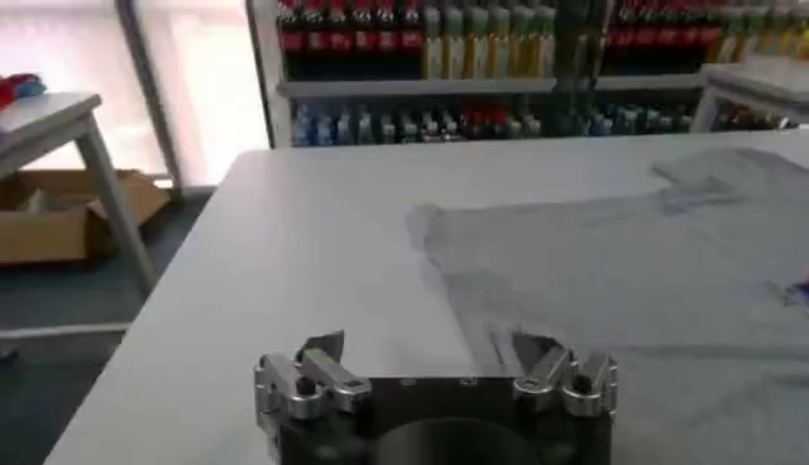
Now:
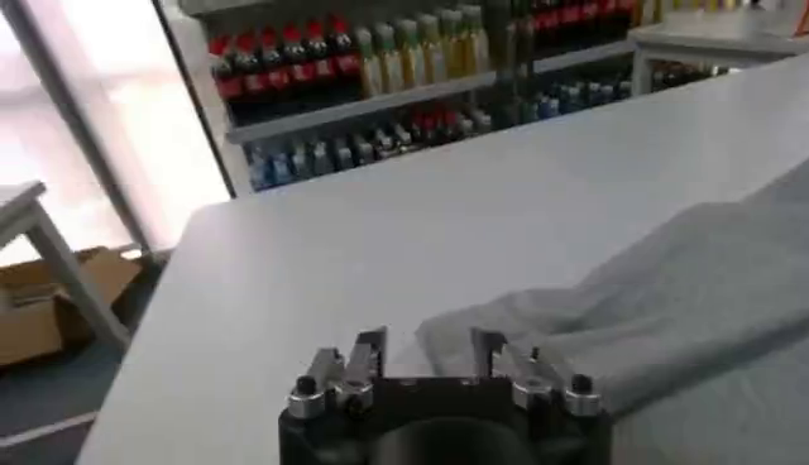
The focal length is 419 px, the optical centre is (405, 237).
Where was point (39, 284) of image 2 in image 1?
[77, 194]
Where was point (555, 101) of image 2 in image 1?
[609, 121]
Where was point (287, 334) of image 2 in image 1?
[311, 288]
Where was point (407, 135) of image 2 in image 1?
[454, 125]
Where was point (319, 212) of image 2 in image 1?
[359, 180]
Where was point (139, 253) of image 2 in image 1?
[170, 184]
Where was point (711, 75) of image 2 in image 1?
[777, 127]
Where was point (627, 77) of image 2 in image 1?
[689, 113]
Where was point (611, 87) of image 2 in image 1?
[669, 119]
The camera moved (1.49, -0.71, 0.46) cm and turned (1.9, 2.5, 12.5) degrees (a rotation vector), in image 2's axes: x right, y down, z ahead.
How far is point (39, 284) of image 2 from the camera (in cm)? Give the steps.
Same point in image 1: (77, 194)
Lens distortion: small
Corrected for the turn = (77, 194) rotated by (-1.9, -2.5, -12.5) degrees = (46, 283)
Shift in x = 46 - 39 = 7 px, too small to triangulate
Depth by eye ≈ 183.2 cm
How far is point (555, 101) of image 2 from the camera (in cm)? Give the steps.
Same point in image 1: (609, 121)
Lens distortion: small
Corrected for the turn = (609, 121) rotated by (-1.9, -2.5, -12.5) degrees = (558, 100)
Shift in x = 558 - 555 = 3 px, too small to triangulate
Depth by eye ≈ 148.2 cm
